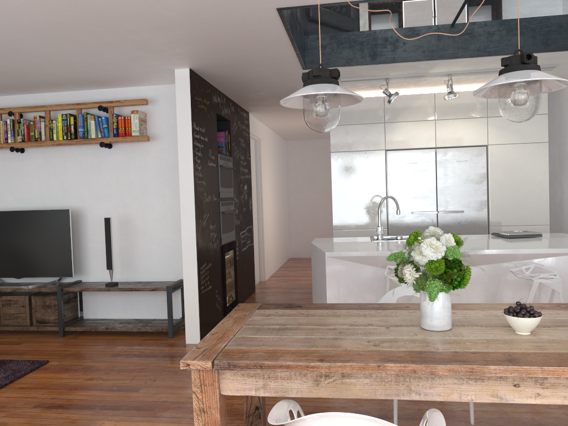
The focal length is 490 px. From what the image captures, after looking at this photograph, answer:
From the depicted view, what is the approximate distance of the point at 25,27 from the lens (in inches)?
129

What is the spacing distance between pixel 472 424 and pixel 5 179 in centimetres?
506

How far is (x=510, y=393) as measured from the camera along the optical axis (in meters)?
1.70

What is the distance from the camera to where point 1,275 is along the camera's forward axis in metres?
5.17

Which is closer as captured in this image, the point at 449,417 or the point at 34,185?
the point at 449,417

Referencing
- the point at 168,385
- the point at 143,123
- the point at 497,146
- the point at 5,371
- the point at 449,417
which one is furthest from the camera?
the point at 497,146

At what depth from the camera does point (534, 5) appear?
13.1 ft

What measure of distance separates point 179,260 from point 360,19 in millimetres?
2889

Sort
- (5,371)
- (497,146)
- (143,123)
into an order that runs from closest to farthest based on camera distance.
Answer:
(5,371)
(143,123)
(497,146)

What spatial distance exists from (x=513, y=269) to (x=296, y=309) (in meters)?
1.88

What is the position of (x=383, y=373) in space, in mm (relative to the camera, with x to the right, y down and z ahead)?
(346, 556, 1710)

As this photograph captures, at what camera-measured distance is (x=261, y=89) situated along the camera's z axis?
5374mm

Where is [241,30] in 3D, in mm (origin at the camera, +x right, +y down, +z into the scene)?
(-303, -1288, 3465)

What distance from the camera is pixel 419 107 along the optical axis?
561 centimetres

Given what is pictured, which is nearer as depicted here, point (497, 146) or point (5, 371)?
point (5, 371)

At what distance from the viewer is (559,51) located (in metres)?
4.29

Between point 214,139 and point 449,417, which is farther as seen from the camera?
point 214,139

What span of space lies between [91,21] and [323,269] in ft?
8.05

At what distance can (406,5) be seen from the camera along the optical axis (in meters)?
3.90

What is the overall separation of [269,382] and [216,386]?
0.20 m

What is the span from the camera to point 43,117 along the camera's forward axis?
5127mm

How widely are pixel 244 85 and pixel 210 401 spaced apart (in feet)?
12.9

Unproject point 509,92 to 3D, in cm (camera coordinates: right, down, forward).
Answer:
(92, -49, 202)
